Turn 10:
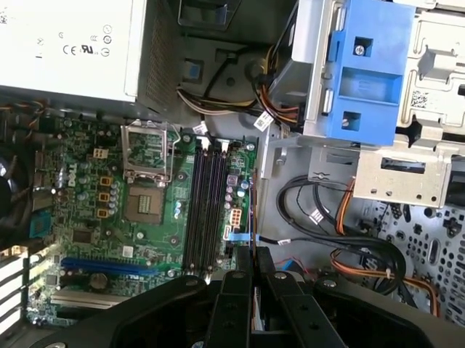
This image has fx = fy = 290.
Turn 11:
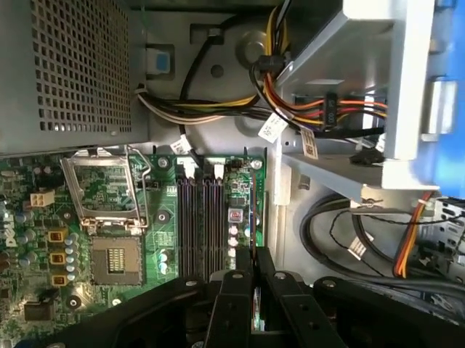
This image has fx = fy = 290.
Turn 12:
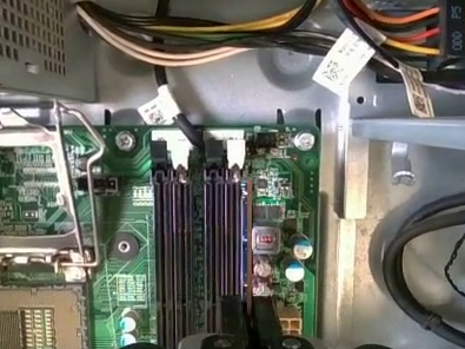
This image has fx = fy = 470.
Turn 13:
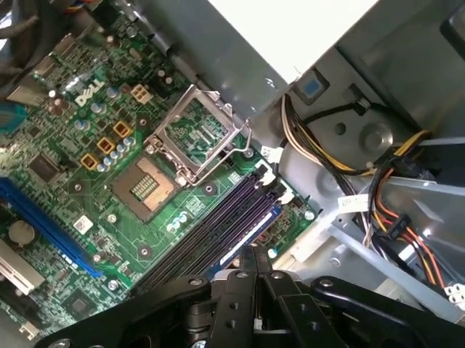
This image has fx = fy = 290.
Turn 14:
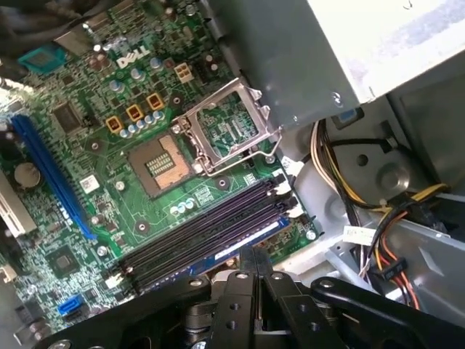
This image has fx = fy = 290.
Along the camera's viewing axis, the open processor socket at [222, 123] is 9.1 inches out.
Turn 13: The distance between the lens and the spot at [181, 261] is 9.2 inches.
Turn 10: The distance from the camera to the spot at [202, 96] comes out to 12.8 inches.
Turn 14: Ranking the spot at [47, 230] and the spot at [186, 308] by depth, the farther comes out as the spot at [47, 230].
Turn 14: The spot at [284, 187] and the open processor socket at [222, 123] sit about 2.8 inches from each other.
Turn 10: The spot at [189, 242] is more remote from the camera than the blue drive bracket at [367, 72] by 6.1 inches.
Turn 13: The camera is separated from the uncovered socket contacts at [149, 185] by 9.1 inches.
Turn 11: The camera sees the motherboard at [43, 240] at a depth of 8.9 inches.
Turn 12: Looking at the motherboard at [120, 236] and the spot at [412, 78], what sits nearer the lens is the spot at [412, 78].
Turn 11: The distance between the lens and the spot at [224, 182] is 8.7 inches.
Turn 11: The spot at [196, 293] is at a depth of 4.1 inches.
